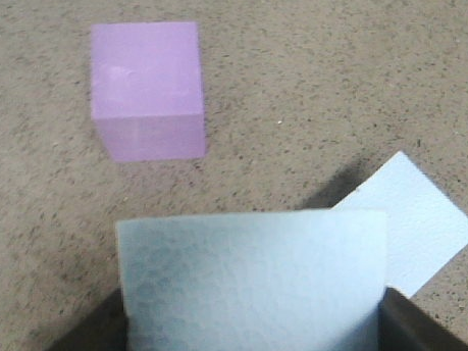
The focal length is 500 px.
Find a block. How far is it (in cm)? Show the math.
Pixel: (250, 307)
Endpoints: (128, 344), (376, 340)
Apparent size = √((376 - 128)² + (344 - 340)²) = 248 px
True size ≈ 5.1 cm
Depth = focal length × true size / apparent size = 500 × 5.1 / 248 = 10.3 cm
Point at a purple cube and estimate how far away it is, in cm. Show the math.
Pixel: (146, 69)
Endpoints: (143, 23), (150, 160)
Apparent size = √((150 - 143)² + (160 - 23)²) = 137 px
True size ≈ 8.1 cm
Depth = focal length × true size / apparent size = 500 × 8.1 / 137 = 29.6 cm
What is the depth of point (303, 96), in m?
0.350
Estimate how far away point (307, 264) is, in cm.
10.2
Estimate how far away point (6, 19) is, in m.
0.349
